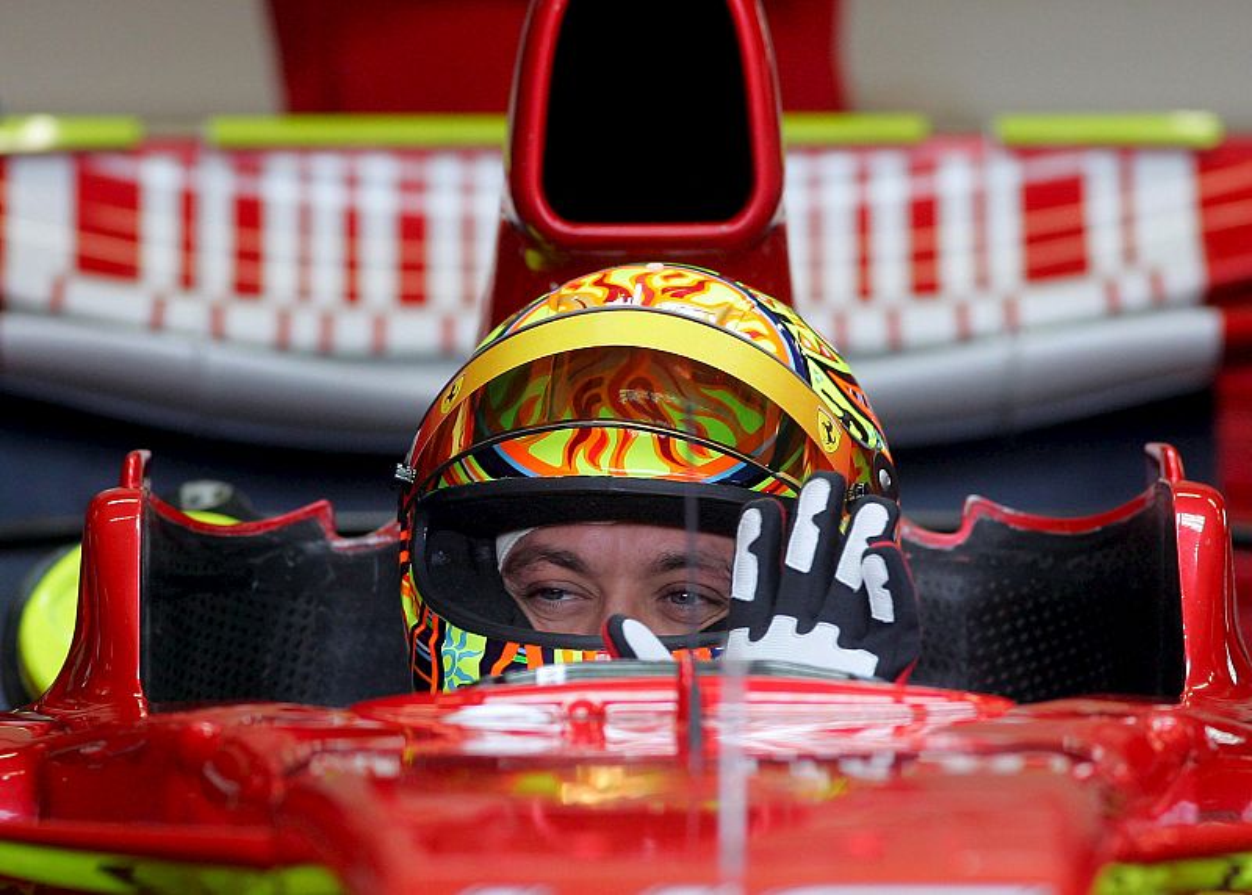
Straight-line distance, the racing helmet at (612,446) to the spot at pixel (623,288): 0.1 metres.
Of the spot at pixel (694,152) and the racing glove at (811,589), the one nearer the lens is the racing glove at (811,589).
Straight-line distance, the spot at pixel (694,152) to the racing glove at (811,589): 0.4 metres.
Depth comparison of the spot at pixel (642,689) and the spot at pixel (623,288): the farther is the spot at pixel (623,288).
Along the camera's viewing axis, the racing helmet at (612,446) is 1.5 metres out.
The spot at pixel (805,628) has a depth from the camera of 1.3 metres.
